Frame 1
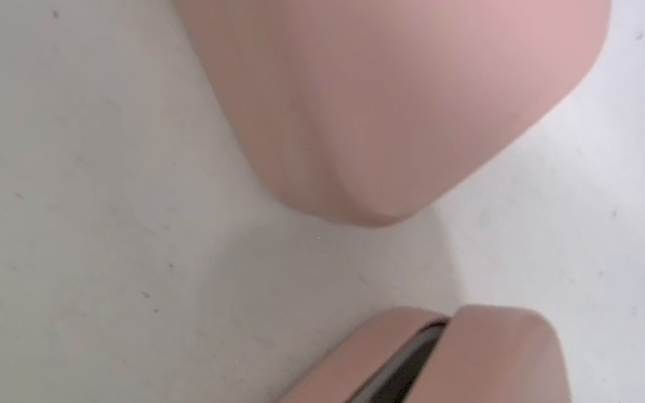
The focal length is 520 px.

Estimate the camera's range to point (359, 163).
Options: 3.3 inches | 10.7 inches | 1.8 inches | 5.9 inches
3.3 inches
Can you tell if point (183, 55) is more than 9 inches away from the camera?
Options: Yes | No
No
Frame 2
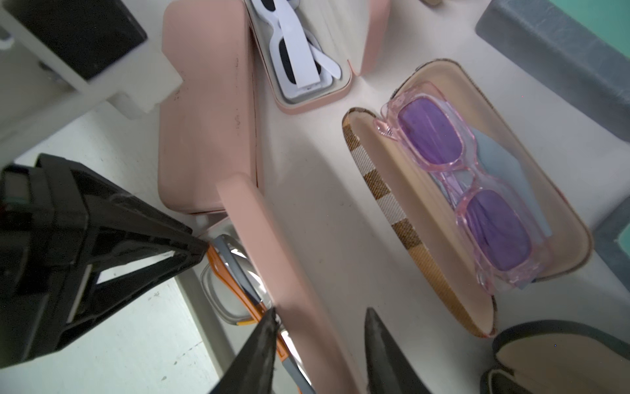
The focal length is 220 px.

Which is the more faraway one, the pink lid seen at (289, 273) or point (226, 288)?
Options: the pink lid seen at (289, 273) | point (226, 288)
point (226, 288)
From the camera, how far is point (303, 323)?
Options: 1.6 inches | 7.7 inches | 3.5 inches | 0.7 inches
3.5 inches
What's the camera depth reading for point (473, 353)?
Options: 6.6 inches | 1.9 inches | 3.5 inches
6.6 inches
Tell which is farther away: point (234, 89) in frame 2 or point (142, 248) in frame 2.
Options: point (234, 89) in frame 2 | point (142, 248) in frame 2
point (234, 89) in frame 2
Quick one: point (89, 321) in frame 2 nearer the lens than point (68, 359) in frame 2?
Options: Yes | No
Yes
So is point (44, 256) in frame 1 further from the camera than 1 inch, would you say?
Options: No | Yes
Yes
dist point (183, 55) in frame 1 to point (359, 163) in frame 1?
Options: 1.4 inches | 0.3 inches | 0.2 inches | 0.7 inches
1.4 inches
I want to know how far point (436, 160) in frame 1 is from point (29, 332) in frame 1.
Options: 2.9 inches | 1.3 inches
2.9 inches
